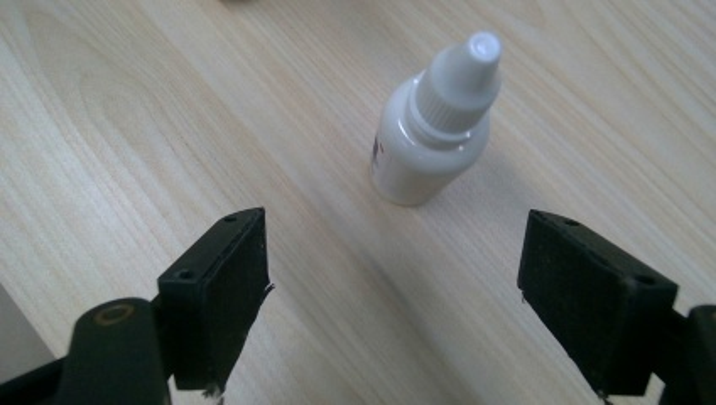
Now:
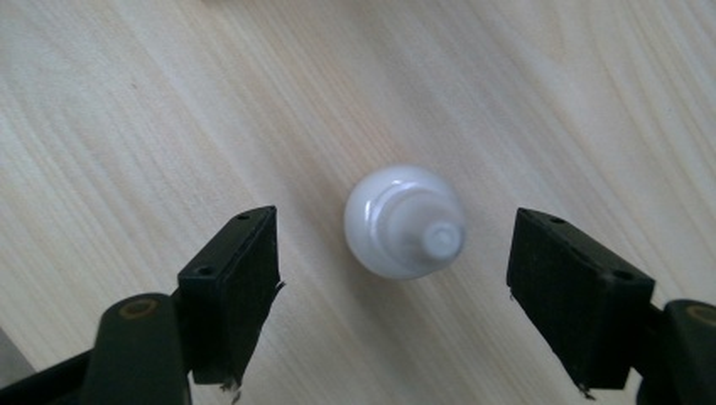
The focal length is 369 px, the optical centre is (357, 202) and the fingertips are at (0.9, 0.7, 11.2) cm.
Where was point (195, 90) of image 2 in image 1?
[223, 79]
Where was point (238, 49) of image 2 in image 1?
[261, 43]
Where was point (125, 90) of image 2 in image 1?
[160, 85]
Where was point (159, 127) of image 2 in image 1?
[191, 114]
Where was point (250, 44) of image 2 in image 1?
[271, 38]
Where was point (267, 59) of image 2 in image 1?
[287, 49]
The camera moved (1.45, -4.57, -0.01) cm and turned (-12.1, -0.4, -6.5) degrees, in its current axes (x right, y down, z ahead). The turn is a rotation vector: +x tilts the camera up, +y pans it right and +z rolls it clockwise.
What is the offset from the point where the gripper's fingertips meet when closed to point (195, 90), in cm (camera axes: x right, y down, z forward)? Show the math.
In image 1: (223, 79)
Lens distortion: small
With the camera's turn undone = (223, 79) rotated by (12.1, 0.4, 6.5) degrees = (233, -32)
Disparity in y = -32 − 90 = -122 px
Pixels from centre = -32 − 202 = -234 px
Depth = (focal length × move down − pixels from centre × move ahead) ÷ disparity = (369 × (-4.57) − (-234) × (-0.01)) ÷ (-122) = (-1686.33 − 2.34) ÷ (-122) = -1688.67 ÷ (-122) = 13.8 cm
Right of the camera = (x − centre x) × depth ÷ focal length = (195 − 357) × 13.8 ÷ 369 = -6.1 cm
Down from the camera = (y − centre y) × depth ÷ focal length = (90 − 202) × 13.8 ÷ 369 = -4.2 cm
From the fingertips = (right, down, depth) − fingertips = (-6.1, -4.2, 13.8) − (0.9, 0.7, 11.2) = (-7.0, -4.9, 2.6) cm
Between the fingers? no
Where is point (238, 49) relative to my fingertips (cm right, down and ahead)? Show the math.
In image 1: (261, 43)
Lens distortion: small
With the camera's turn undone = (261, 43) rotated by (12.1, 0.4, 6.5) degrees = (277, -71)
Disparity in y = -71 − 49 = -120 px
Pixels from centre = -71 − 202 = -273 px
Depth = (focal length × move down − pixels from centre × move ahead) ÷ disparity = (369 × (-4.57) − (-273) × (-0.01)) ÷ (-120) = (-1686.33 − 2.73) ÷ (-120) = -1689.06 ÷ (-120) = 14.1 cm
Right of the camera = (x − centre x) × depth ÷ focal length = (238 − 357) × 14.1 ÷ 369 = -4.5 cm
Down from the camera = (y − centre y) × depth ÷ focal length = (49 − 202) × 14.1 ÷ 369 = -5.8 cm
From the fingertips = (right, down, depth) − fingertips = (-4.5, -5.8, 14.1) − (0.9, 0.7, 11.2) = (-5.4, -6.5, 2.9) cm
Between the fingers? no
